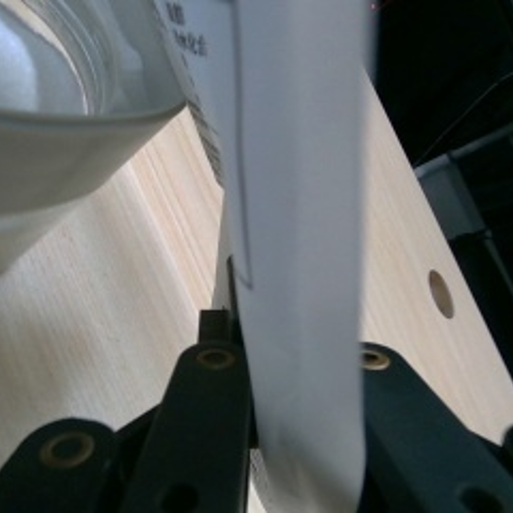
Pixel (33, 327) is 0.0 cm above the tabletop.
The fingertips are 9.4 cm off the tabletop.
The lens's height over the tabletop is 16.5 cm.
